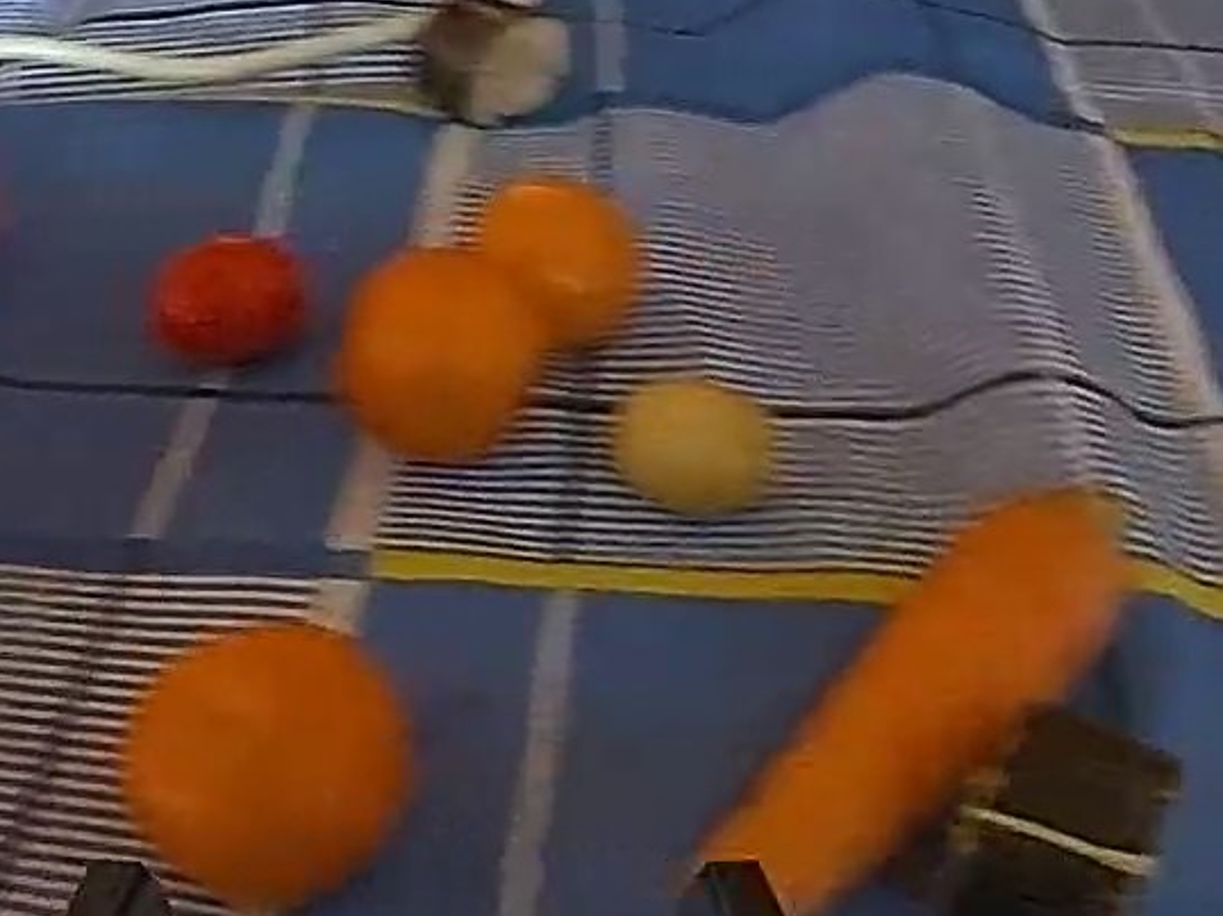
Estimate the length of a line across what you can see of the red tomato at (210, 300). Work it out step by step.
True size ≈ 3.1 cm
Edges: (153, 300), (305, 300)
Size in the image = 305 − 153 = 152 px
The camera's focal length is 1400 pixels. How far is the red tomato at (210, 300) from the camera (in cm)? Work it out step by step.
Depth = focal length × true size ÷ size in the image = 1400 × 3.1 ÷ 152 = 28.6 cm
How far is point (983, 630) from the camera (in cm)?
19.0
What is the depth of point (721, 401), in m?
0.24
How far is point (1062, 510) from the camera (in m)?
0.20
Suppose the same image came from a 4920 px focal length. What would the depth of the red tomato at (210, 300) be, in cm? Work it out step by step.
Depth = focal length × true size ÷ size in the image = 4920 × 3.1 ÷ 152 = 100.3 cm
